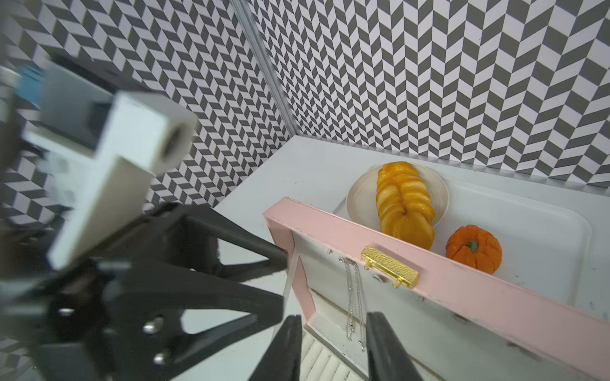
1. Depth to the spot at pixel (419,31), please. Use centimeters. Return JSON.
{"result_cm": 36.6}
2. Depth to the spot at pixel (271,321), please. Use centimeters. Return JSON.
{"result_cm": 13.3}
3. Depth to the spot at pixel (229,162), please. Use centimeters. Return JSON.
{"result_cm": 69.8}
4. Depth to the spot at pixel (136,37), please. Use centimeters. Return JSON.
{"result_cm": 45.7}
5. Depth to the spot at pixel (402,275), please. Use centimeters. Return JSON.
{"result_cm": 11.7}
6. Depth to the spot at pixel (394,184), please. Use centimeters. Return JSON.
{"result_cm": 42.1}
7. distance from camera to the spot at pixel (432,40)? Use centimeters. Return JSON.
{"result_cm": 36.3}
